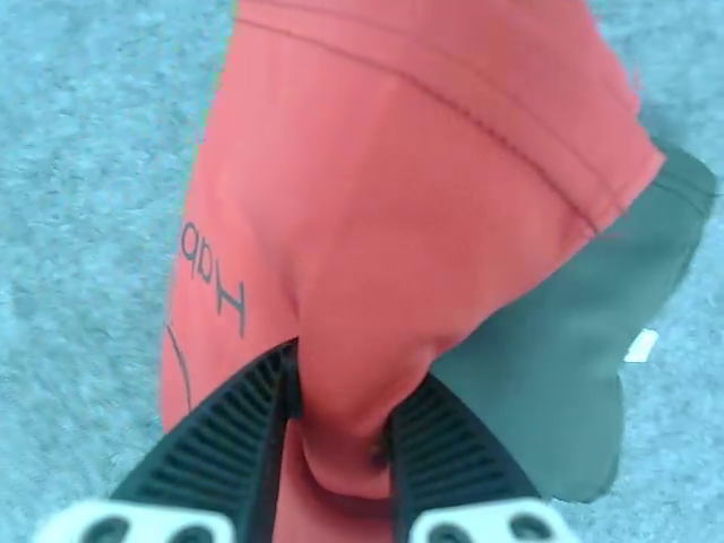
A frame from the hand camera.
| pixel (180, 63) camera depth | 21.7 centimetres |
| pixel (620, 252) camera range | 19.3 centimetres |
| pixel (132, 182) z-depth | 21.9 centimetres |
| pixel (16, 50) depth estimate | 20.8 centimetres |
